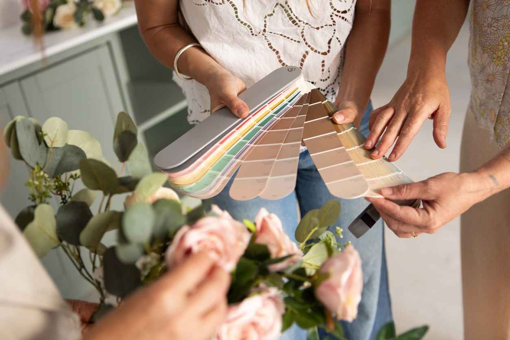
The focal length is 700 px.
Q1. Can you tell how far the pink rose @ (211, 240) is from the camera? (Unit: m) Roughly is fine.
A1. about 0.73 metres

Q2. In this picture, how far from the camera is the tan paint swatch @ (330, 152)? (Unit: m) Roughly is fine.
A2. about 1.08 metres

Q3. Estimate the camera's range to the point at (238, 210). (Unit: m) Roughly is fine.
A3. about 1.30 metres

